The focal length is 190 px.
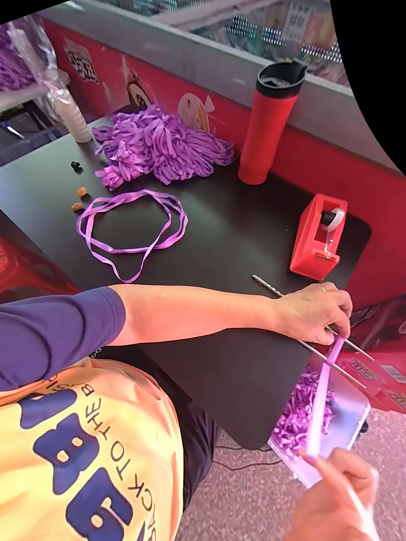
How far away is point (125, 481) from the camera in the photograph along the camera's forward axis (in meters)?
0.202

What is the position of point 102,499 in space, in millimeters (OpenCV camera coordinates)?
(-95, 217, 176)

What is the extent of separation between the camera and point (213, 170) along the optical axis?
479mm

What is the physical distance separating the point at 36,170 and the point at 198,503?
1436 mm

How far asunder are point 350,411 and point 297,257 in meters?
0.629

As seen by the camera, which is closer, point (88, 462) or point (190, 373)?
point (88, 462)

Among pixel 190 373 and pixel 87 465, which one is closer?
pixel 87 465

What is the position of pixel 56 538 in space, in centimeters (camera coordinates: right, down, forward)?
(-10.6, 19.5, 13.5)

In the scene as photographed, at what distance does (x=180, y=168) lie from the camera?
1.477ft

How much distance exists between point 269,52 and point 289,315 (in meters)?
1.270

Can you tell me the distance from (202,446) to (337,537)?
308 millimetres

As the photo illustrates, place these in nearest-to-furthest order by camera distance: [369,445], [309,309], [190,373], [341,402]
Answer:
1. [309,309]
2. [190,373]
3. [341,402]
4. [369,445]

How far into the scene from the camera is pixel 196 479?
38.0 centimetres

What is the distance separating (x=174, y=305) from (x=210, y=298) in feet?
0.174

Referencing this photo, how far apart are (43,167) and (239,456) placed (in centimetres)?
137.8

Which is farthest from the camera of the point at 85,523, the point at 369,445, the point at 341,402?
the point at 369,445

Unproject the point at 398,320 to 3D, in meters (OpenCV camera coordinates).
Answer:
(0.459, 0.117, 0.439)

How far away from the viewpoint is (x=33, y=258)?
38.60 inches

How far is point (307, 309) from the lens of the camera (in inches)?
10.74

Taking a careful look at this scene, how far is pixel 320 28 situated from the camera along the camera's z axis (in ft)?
5.156

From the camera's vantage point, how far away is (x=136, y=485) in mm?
206

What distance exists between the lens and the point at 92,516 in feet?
0.527

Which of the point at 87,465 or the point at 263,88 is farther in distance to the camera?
the point at 263,88
